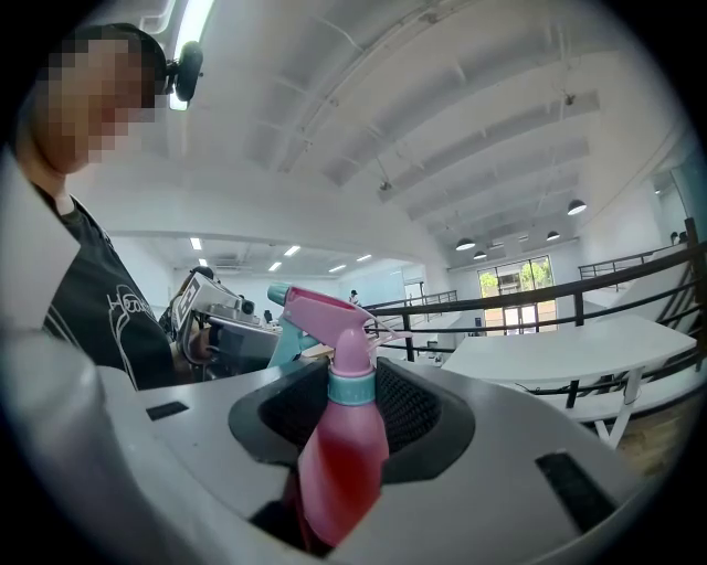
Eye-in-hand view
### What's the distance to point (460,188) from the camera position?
~400 centimeters.

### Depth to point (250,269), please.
~677 centimeters.

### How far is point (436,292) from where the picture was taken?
~664 centimeters.

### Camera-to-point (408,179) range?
~368 centimeters.

